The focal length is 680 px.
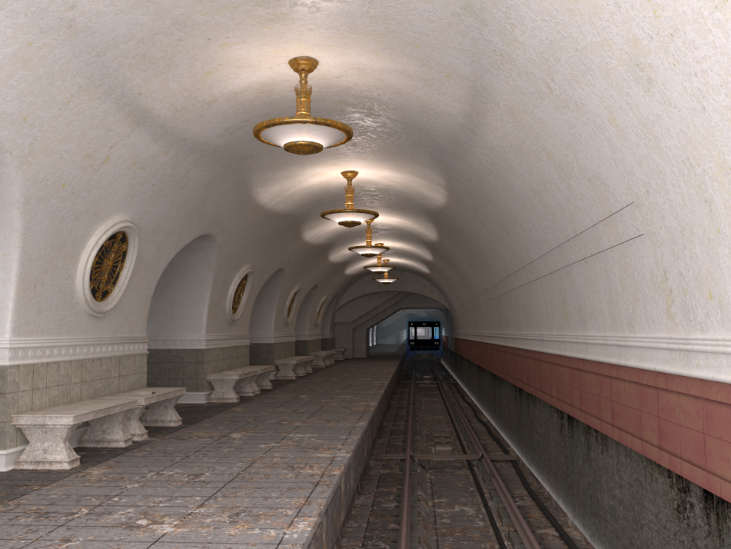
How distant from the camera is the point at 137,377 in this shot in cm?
937

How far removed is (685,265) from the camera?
14.1ft

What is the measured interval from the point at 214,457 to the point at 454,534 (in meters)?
3.10

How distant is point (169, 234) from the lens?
9.57 m

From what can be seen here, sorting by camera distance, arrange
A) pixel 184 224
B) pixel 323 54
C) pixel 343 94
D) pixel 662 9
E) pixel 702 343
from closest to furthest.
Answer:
pixel 662 9, pixel 702 343, pixel 323 54, pixel 343 94, pixel 184 224

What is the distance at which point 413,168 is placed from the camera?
35.2ft

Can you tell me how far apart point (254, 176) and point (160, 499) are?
20.0 feet

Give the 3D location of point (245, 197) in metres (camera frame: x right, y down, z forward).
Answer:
(-1.94, -1.24, 11.07)

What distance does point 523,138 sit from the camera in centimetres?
642

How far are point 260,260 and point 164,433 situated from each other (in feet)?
21.3

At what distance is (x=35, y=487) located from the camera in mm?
5637

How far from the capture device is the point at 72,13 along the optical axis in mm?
5016

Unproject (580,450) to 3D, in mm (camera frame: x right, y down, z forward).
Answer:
(2456, 2013, 7758)

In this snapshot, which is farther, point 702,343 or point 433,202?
point 433,202

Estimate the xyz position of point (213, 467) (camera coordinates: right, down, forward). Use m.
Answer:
(-1.44, 1.82, 6.45)

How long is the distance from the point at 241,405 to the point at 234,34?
23.8 feet

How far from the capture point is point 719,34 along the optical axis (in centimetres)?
307

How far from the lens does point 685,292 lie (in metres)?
4.36

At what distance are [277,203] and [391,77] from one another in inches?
227

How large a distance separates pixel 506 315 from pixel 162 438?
7.12m

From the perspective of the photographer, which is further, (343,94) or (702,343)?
(343,94)

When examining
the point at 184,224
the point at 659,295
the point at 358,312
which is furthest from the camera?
the point at 358,312

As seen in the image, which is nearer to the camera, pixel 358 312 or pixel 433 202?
pixel 433 202
